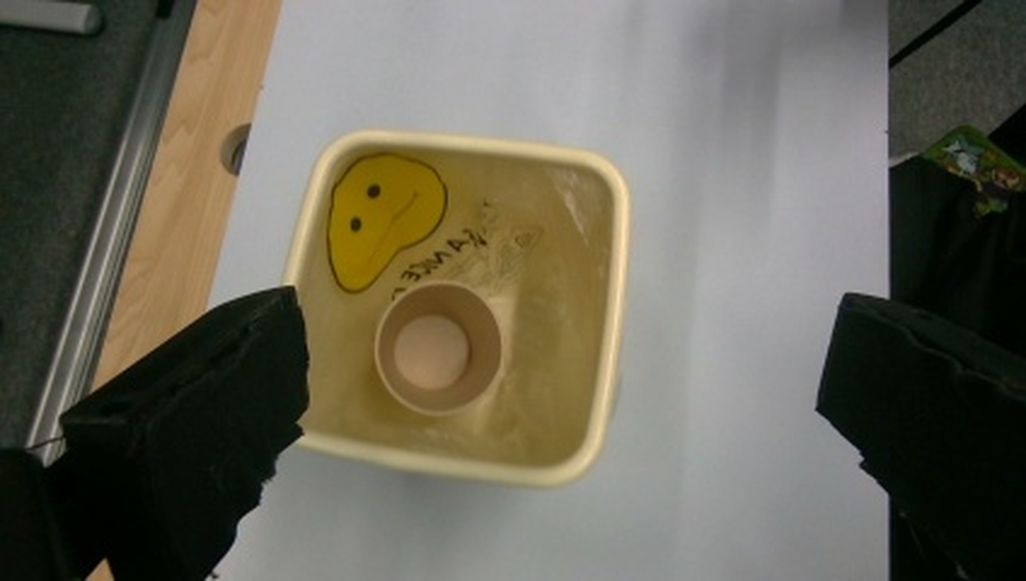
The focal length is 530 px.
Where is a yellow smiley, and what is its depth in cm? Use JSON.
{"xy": [385, 219], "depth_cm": 30.2}
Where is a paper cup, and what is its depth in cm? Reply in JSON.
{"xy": [439, 352], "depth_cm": 36.4}
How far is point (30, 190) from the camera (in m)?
1.217
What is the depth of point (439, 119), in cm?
42.6
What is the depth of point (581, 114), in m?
0.416
